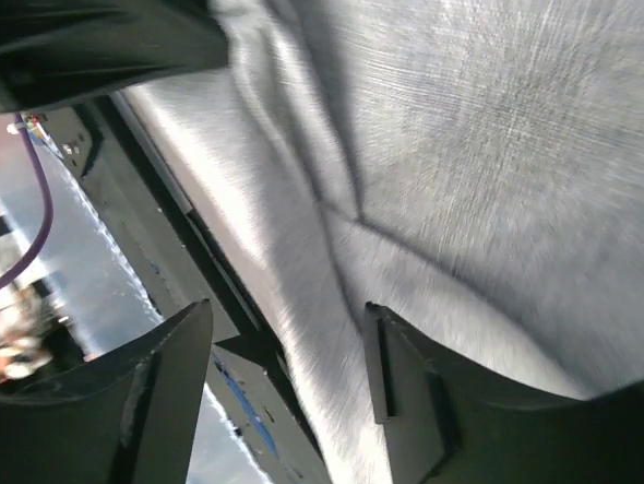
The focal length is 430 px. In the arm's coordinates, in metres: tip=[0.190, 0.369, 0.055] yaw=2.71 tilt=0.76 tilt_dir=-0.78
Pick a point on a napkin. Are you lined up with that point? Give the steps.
Napkin: pixel (491, 142)
Going straight down, the gripper lands at: (358, 259)
Error right in the picture ~ 0.039 m
Error up in the picture ~ 0.060 m
Picture right, in the arm's axes = (cos(yaw), sin(yaw)) = (cos(2.71), sin(2.71)) = (-0.908, 0.418)
Picture up, in the arm's axes = (-sin(yaw), cos(yaw)) = (-0.418, -0.908)
Move = error right * picture right + error up * picture up = 0.039 * (-0.908, 0.418) + 0.060 * (-0.418, -0.908) = (-0.060, -0.038) m
New position = tip + move = (0.190, 0.369) + (-0.060, -0.038) = (0.130, 0.331) m
Length of the move = sqrt((-0.060)**2 + (-0.038)**2) = 0.071 m
Lined up (within 0.02 m)? 0.071 >= 0.02, so no
